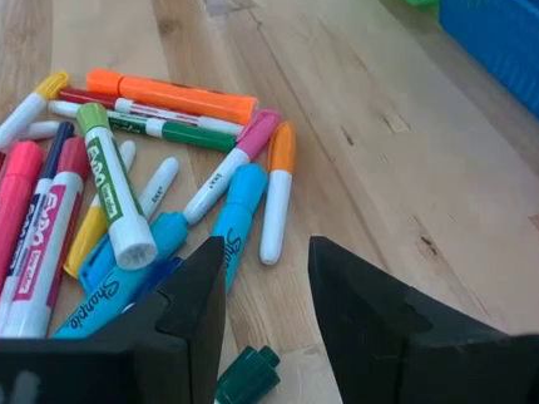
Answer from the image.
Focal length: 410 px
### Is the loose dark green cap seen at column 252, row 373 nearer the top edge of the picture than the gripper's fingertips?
No.

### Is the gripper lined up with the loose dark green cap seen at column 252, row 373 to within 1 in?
no

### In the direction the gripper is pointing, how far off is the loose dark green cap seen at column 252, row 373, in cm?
Estimated 2.5 cm.

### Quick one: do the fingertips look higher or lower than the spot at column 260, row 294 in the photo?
In the photo, the fingertips appear higher than the spot at column 260, row 294.

